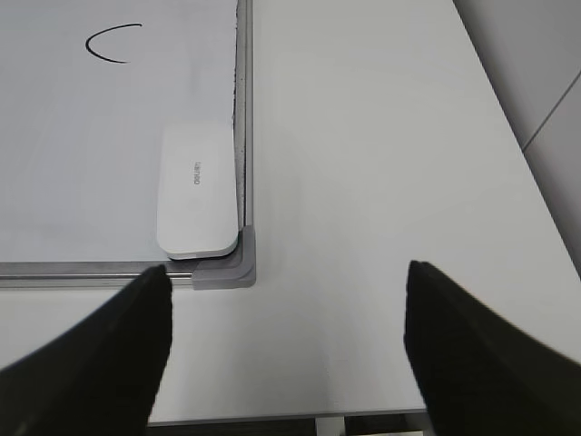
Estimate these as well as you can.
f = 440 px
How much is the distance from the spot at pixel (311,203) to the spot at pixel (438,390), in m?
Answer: 0.292
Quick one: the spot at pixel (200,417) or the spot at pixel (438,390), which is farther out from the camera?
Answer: spot at pixel (200,417)
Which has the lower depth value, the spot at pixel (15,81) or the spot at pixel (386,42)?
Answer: spot at pixel (15,81)
